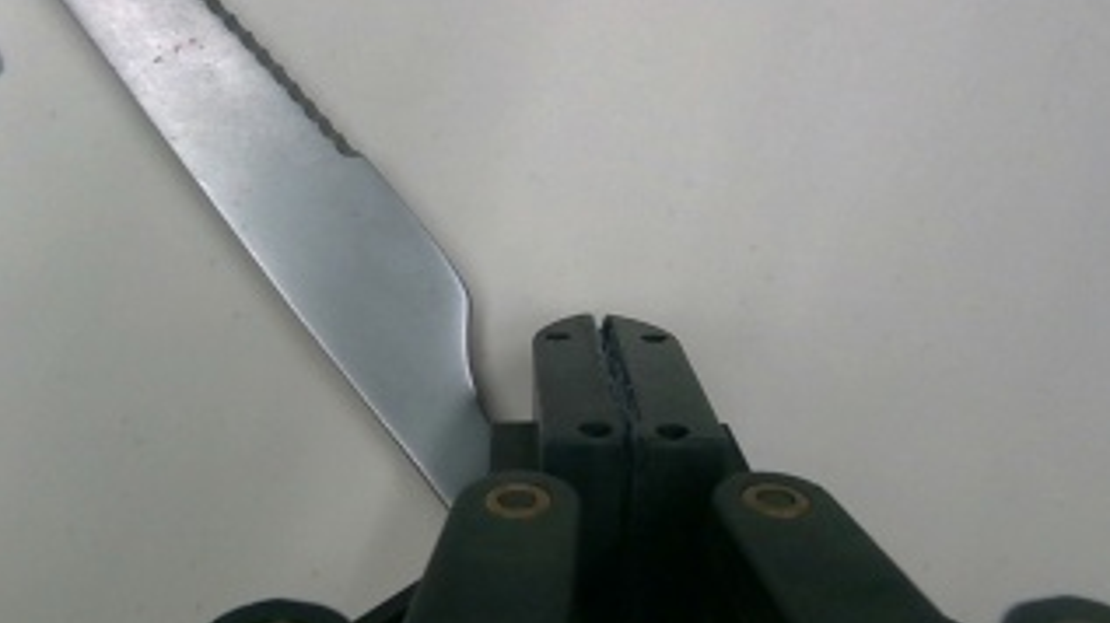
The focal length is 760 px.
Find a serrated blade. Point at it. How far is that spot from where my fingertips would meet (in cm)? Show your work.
Where the fingertips would meet: at (580, 380), depth ~ 10.8 cm
Serrated blade: at (313, 222), depth ~ 10.7 cm
Forward = object depth - fingertip depth = 10.7 - 10.8 = -0.1 cm
Right of the fingertips ~ -3.8 cm
Down from the fingertips ~ -2.2 cm
Total distance = sqrt(forward**2 + right**2 + down**2) = sqrt((-0.1)**2 + (-3.8)**2 + (-2.2)**2) = 4.4 cm
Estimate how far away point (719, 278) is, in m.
0.11
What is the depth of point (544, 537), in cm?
6.9
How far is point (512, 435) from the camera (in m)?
0.09
